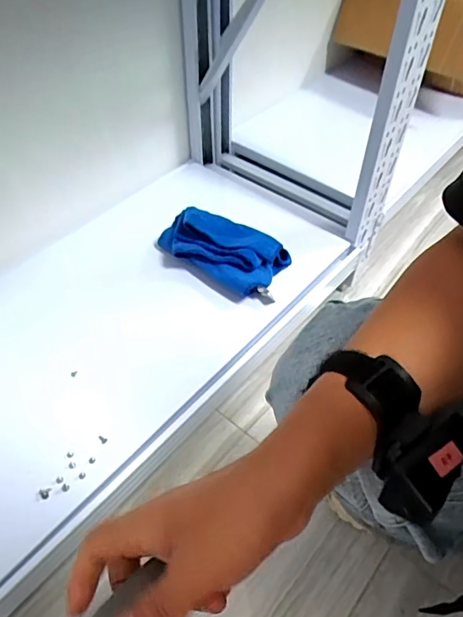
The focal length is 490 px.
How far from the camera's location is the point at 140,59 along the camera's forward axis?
72.8 cm

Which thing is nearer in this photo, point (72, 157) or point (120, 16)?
point (120, 16)

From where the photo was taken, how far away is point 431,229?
3.528 ft

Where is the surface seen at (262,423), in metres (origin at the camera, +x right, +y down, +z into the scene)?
(0.050, 0.184, 0.785)

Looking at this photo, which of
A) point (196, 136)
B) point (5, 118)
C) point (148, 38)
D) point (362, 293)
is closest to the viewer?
point (148, 38)

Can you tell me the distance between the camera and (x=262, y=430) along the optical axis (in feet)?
2.554

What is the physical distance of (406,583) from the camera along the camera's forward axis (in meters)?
0.630

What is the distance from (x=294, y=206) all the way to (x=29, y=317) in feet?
1.703

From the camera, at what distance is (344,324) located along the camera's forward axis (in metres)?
0.387

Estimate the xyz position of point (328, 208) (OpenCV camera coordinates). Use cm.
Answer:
(18.0, -18.7, 91.7)

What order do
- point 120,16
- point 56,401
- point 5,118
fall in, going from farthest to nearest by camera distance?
point 56,401 > point 5,118 > point 120,16

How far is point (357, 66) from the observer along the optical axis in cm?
127.2

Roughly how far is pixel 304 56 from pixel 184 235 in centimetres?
60.6

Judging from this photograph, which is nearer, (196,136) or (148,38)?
(148,38)

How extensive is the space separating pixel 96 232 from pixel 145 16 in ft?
1.216

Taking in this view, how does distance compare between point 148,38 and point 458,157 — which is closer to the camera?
point 148,38

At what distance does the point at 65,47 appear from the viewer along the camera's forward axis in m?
0.603

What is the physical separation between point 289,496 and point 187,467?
1.672 ft

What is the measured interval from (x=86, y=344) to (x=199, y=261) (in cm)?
26.5

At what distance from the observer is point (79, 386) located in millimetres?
872

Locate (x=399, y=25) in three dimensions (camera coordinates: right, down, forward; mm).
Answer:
(206, -347, 604)

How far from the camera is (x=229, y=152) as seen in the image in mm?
1072

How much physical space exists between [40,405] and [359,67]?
1114mm
